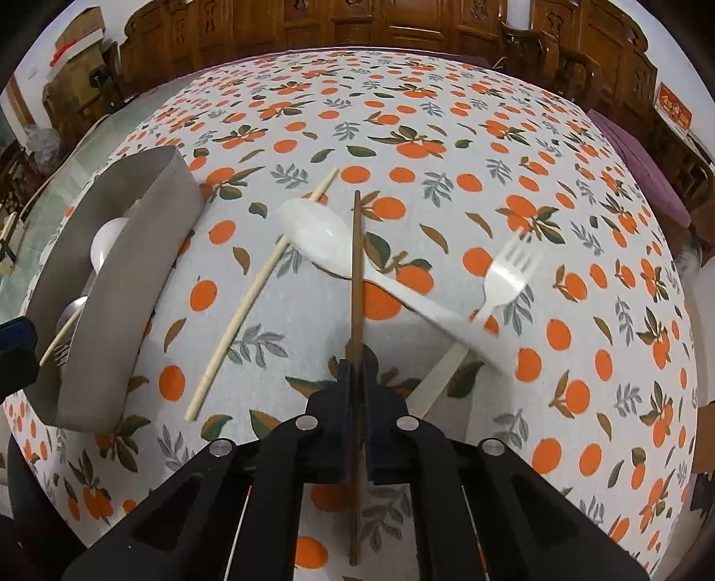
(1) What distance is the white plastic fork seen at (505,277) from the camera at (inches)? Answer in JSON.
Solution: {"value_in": 5.7}
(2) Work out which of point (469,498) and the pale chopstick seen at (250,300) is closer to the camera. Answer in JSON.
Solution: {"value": "point (469,498)"}
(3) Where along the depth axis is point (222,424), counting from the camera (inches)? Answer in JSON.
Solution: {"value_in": 4.7}
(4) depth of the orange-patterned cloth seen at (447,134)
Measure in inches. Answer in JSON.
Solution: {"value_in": 8.5}
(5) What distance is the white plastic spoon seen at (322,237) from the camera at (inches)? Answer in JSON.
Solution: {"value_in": 6.2}
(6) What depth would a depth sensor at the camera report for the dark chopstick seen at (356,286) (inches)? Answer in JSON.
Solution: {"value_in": 5.7}
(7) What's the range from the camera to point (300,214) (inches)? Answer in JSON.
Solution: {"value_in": 6.4}
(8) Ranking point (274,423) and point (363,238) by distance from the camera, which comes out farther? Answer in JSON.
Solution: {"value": "point (363,238)"}
